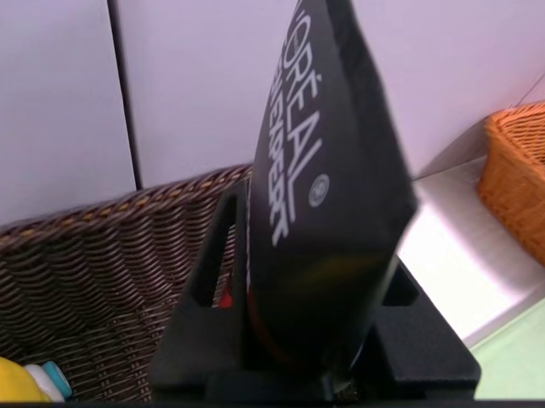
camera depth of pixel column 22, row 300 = 22 cm
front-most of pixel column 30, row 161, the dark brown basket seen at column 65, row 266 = Pixel column 30, row 161
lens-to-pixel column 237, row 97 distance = 21 cm
